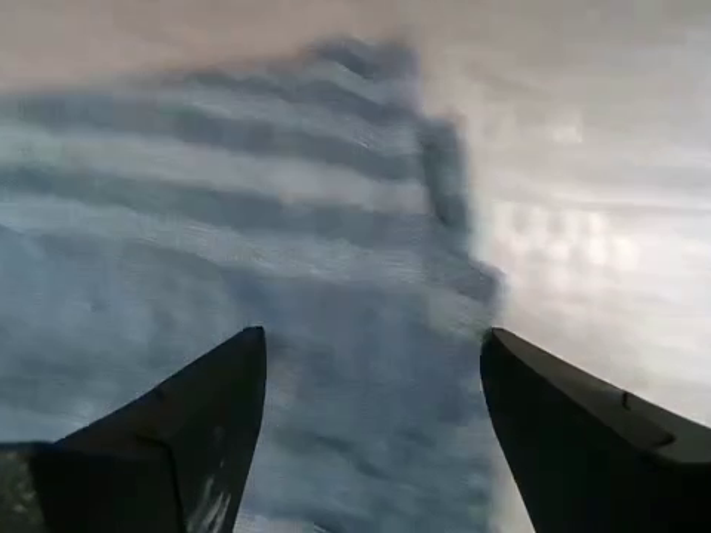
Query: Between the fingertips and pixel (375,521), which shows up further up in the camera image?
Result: the fingertips
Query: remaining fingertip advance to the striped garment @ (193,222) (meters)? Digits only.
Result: 0.038
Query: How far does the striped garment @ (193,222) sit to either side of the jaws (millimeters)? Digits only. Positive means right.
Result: -50
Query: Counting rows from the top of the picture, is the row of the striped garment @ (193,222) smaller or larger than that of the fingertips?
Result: smaller
